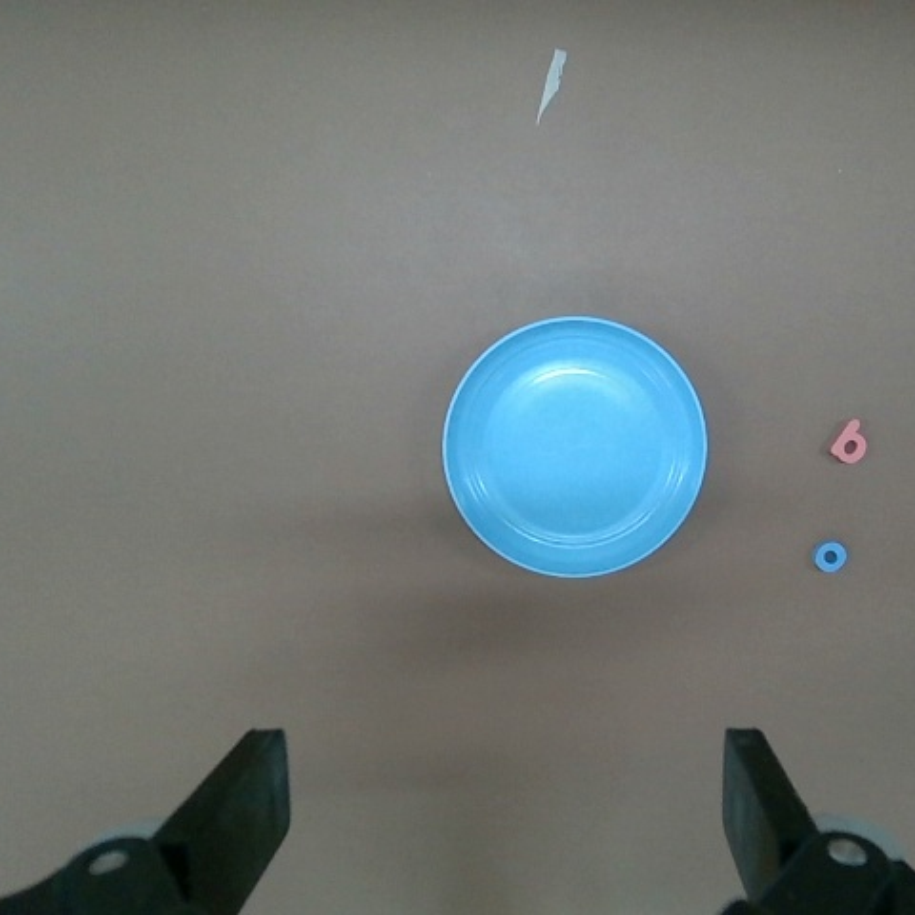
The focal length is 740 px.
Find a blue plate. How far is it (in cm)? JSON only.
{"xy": [576, 424], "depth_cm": 56.9}
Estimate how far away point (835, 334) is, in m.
0.571
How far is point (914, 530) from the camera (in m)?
0.598
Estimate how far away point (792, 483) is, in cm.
58.8
